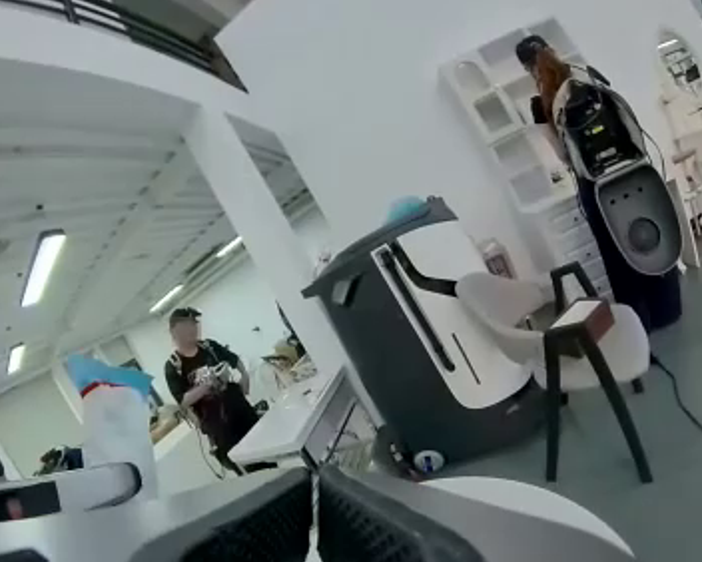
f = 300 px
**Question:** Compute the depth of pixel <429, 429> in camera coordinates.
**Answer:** 1.24 m

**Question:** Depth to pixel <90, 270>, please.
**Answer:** 2.97 m

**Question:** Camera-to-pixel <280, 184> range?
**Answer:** 4.29 m

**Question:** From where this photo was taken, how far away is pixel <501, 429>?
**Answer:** 1.14 m

